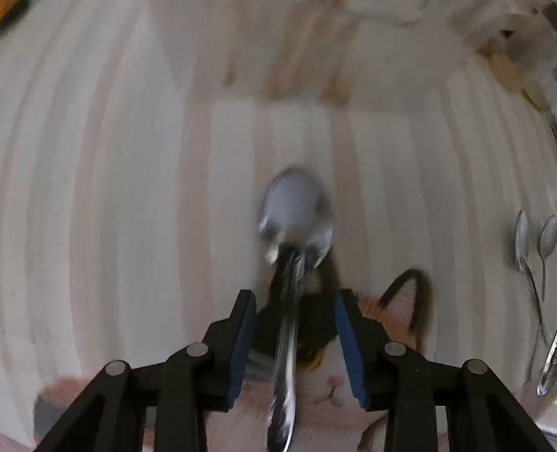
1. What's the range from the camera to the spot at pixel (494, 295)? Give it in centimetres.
~13.3 cm
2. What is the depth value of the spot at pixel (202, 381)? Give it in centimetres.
~6.8 cm
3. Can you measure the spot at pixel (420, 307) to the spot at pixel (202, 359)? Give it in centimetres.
~10.7 cm
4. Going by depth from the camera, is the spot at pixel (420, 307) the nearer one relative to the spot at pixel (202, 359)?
No
